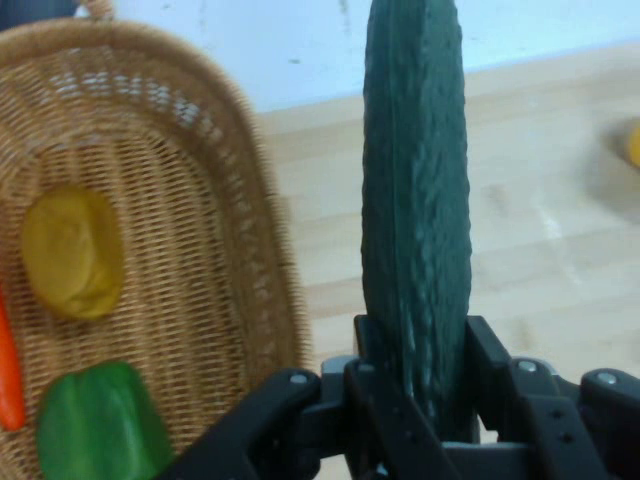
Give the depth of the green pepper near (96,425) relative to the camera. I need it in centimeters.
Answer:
~33.3 centimeters
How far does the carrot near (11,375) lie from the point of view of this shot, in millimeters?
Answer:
~387 millimeters
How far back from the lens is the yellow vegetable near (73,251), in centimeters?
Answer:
~37.0 centimeters
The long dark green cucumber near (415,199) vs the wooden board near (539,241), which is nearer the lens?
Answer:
the long dark green cucumber
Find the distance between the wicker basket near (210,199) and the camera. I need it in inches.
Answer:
~17.0 inches
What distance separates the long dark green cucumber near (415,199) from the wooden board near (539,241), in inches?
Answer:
~11.8 inches
